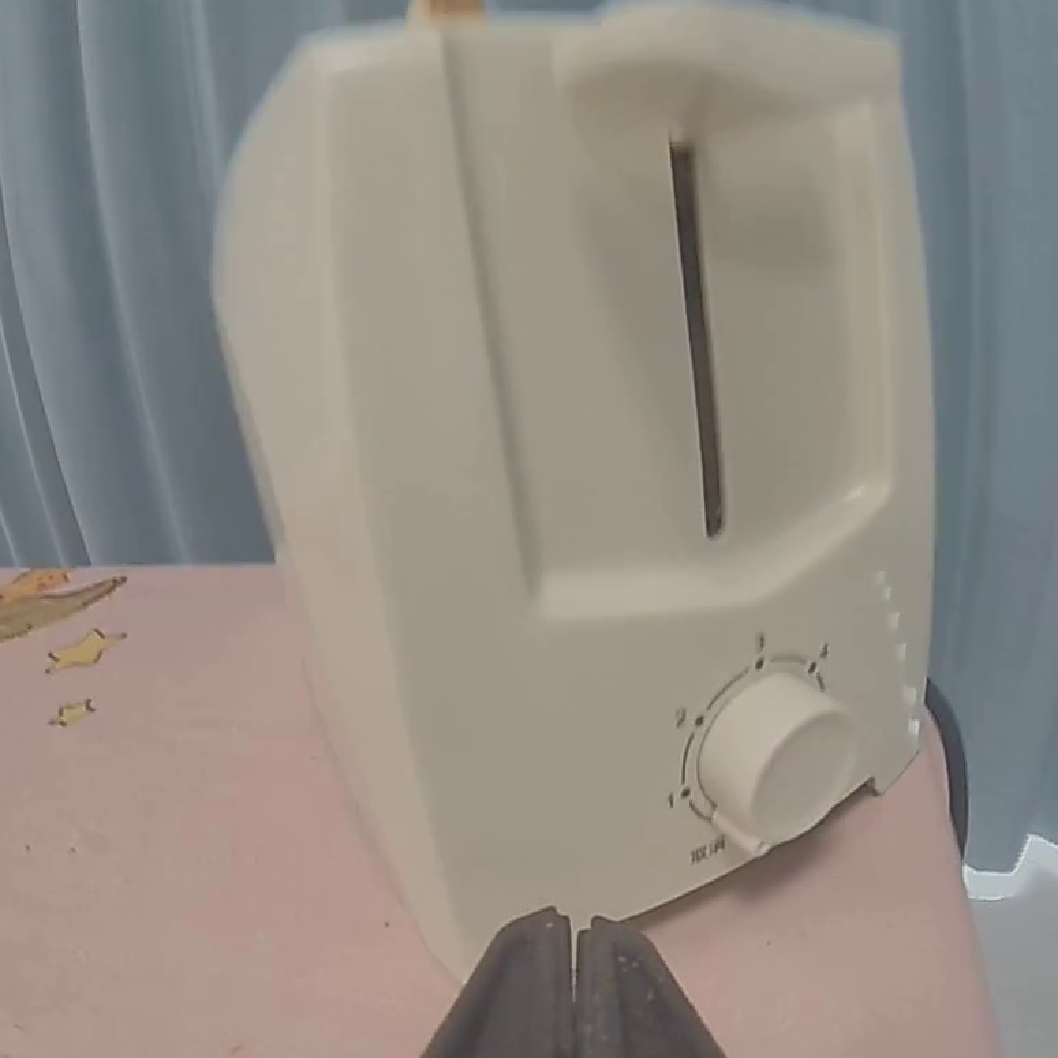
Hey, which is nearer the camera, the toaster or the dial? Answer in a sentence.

Of the dial and the toaster, the one nearer the lens is the toaster.

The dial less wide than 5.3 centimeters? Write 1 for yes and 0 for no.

1

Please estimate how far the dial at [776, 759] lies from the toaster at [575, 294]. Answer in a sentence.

The distance separating the dial at [776, 759] and the toaster at [575, 294] is roughly 8.0 centimeters.

